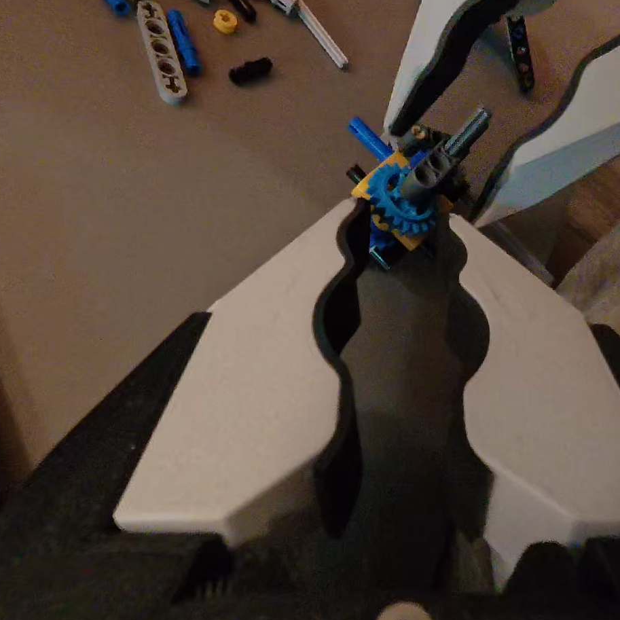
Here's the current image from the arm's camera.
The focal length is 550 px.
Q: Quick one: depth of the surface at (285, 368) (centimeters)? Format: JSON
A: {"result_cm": 8.8}
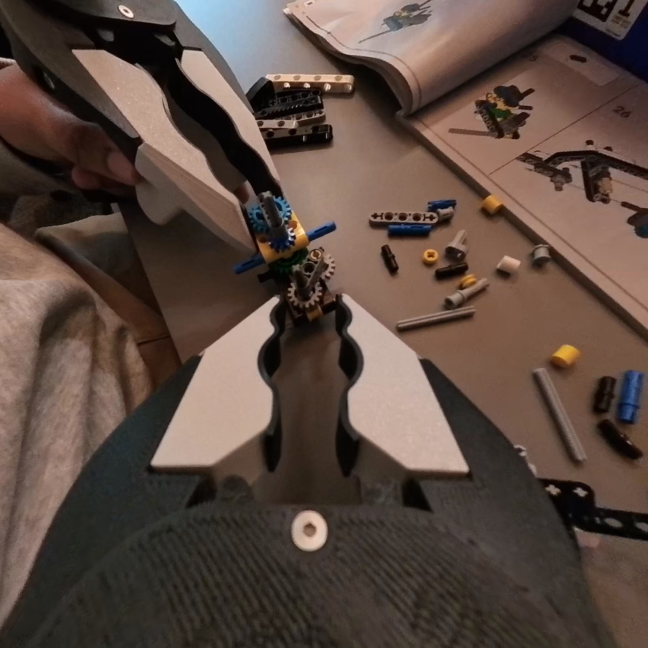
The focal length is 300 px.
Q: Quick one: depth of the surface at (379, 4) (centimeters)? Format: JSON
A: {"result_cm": 24.8}
